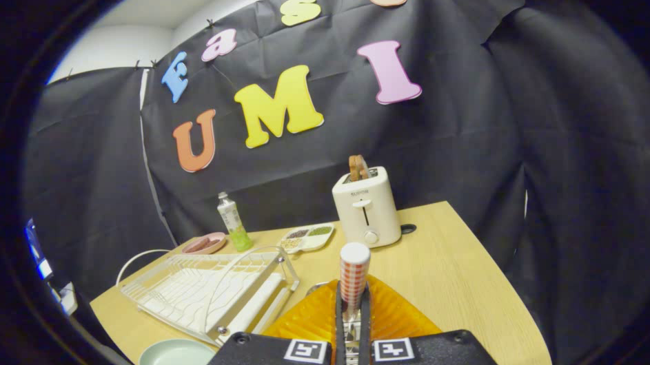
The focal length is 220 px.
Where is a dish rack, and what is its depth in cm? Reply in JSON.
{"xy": [205, 293], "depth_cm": 35.5}
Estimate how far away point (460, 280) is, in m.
0.280
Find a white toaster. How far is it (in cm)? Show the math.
Pixel: (364, 196)
Endpoints: (338, 216), (394, 202)
Size in pixels = sqrt((394 - 338)**2 + (216 - 202)**2) = 58 px
Actual size ~ 11.9 cm
Depth = focal length * actual size / size in pixels = 220 * 11.9 / 58 = 45.1 cm
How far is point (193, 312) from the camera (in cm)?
27.8
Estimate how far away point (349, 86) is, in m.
0.657
